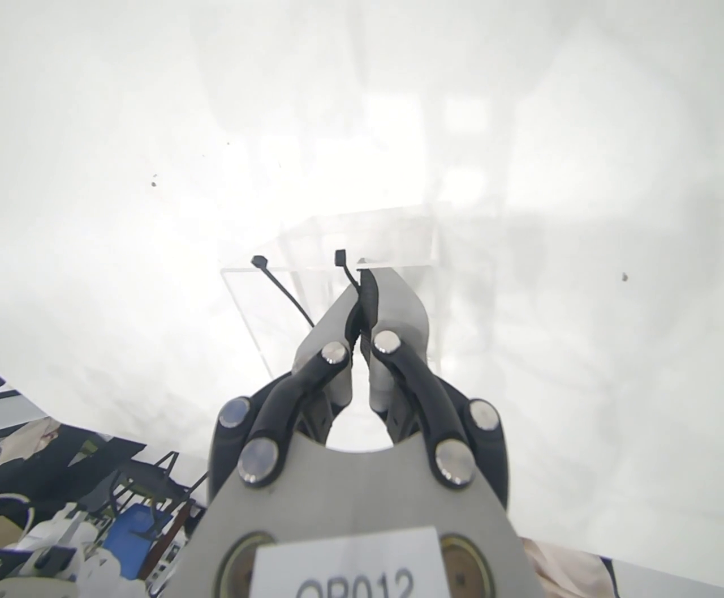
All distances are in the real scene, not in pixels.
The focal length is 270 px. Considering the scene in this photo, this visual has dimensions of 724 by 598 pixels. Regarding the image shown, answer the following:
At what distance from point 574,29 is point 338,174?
9.0cm

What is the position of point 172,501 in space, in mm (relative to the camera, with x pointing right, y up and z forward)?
(-1441, -1604, 1835)

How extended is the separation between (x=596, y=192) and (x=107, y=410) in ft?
1.939

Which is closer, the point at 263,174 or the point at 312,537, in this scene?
the point at 312,537

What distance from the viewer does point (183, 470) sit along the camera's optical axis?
2276mm

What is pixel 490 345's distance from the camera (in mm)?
143

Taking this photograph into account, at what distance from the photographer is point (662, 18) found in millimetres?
72

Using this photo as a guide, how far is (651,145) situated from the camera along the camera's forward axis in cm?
8.6

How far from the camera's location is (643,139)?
0.086m

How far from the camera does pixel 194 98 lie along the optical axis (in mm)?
114

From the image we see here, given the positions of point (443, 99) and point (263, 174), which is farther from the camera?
point (263, 174)

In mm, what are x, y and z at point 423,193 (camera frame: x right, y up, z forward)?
(25, 40, 112)

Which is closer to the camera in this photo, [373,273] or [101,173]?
[373,273]

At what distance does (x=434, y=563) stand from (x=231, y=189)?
0.157 metres

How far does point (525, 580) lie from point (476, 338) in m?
0.108

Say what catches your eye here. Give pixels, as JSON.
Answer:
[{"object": "black zip tie", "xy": [340, 257]}, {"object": "clear acrylic stand", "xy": [396, 238]}]

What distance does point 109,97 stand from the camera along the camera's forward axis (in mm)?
123

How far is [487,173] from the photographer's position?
10.3cm
